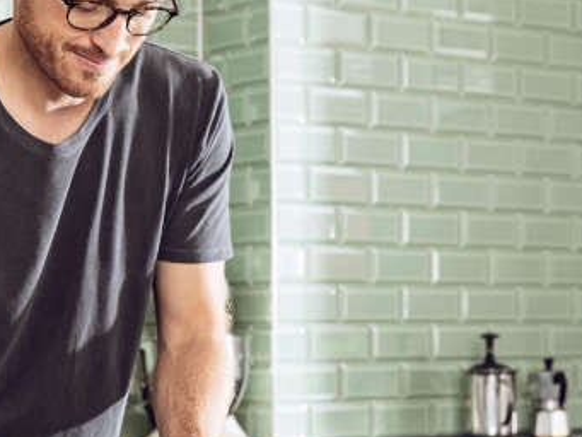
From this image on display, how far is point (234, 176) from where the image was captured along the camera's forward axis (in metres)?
4.00

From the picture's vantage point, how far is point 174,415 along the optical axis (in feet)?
7.97

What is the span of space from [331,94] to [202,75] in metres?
1.48

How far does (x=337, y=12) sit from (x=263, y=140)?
35 centimetres

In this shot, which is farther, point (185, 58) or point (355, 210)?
point (355, 210)

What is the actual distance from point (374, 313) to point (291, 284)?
0.82 ft

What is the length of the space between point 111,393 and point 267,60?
5.08 feet

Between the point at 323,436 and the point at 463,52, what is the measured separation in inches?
39.4

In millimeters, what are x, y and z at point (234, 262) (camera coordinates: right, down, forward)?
(-128, 99, 3976)

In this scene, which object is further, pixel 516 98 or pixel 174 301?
pixel 516 98

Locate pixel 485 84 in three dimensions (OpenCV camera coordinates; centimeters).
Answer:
(47, -33, 425)

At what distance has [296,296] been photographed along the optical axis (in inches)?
154

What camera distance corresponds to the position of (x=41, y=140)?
2.36 m

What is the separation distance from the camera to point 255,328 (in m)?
3.91

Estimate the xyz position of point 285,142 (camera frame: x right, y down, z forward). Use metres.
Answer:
(-0.01, -0.17, 3.89)

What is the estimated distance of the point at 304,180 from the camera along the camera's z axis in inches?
155

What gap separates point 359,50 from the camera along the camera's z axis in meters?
4.03

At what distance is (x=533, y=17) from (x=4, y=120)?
224 centimetres

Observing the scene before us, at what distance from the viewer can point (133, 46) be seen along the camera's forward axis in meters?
2.21

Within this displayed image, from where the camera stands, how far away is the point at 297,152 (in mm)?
3914

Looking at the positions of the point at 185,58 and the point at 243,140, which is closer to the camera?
the point at 185,58
